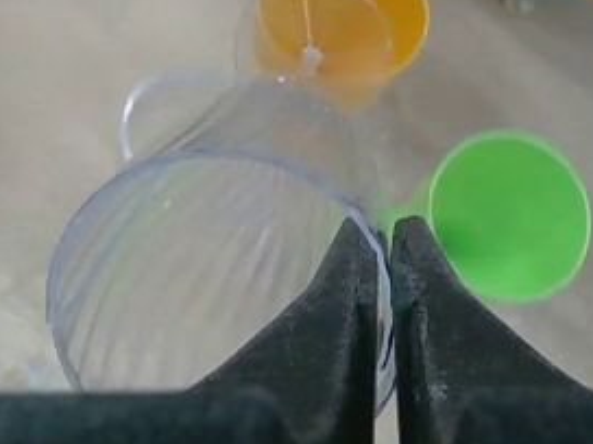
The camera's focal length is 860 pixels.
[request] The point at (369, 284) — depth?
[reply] The picture puts the point at (369, 284) at a depth of 109 mm.
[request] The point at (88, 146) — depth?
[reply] The picture puts the point at (88, 146) at a depth of 549 mm.
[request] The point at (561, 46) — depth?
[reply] The picture puts the point at (561, 46) at a depth of 614 mm.
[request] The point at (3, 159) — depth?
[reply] The picture puts the point at (3, 159) at a depth of 540 mm.
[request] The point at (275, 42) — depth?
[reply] The picture puts the point at (275, 42) at a depth of 431 mm.
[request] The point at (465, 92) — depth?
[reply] The picture puts the point at (465, 92) at a depth of 595 mm.
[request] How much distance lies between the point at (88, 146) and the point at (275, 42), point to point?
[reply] A string stretched from the point at (88, 146) to the point at (275, 42) would measure 173 mm.
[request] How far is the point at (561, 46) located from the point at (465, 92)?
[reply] The segment joining the point at (561, 46) and the point at (465, 92) has a length of 88 mm.
